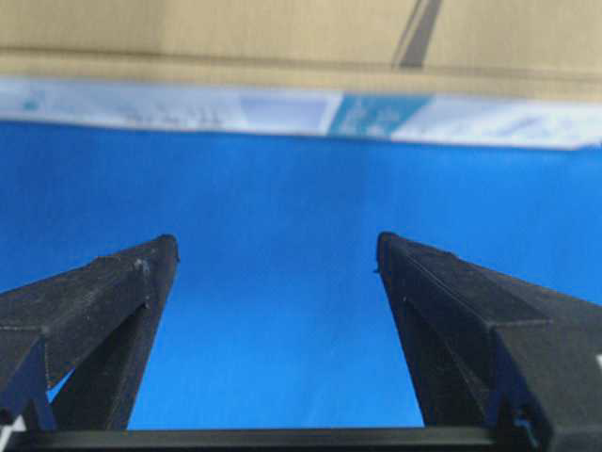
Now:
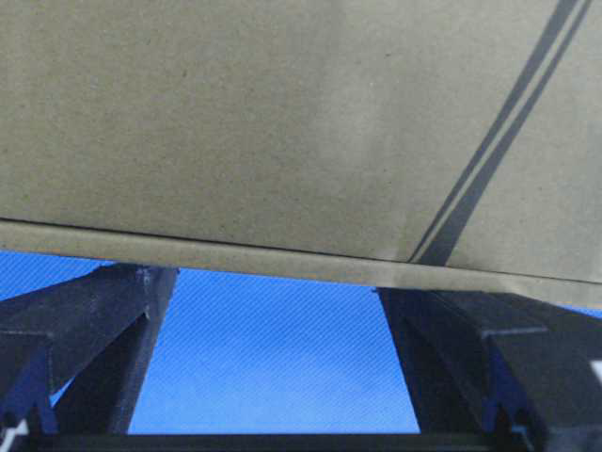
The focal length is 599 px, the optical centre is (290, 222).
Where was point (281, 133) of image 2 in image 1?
out of view
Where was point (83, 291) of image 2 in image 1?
on the gripper
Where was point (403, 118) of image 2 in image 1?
out of view
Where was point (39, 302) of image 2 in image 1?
on the gripper
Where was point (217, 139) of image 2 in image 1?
out of view
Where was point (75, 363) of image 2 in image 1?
on the gripper
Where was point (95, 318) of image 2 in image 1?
on the gripper
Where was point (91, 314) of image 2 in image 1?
on the gripper
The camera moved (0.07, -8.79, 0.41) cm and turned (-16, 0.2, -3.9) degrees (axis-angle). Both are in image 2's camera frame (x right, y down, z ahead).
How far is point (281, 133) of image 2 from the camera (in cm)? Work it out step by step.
In image 1: out of view, so can't triangulate
Depth ≈ 10.6 cm
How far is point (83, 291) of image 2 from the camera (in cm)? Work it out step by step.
In image 1: it moves with the camera, so can't triangulate
Depth ≈ 10.4 cm
